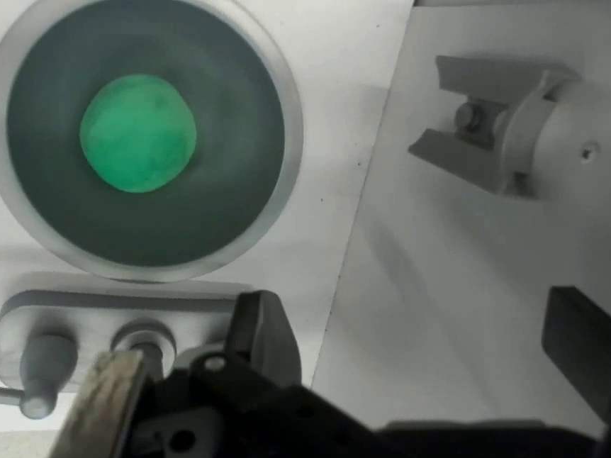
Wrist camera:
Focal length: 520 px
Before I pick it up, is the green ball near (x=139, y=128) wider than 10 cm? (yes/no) No.
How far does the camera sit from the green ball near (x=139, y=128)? 28.1 cm.
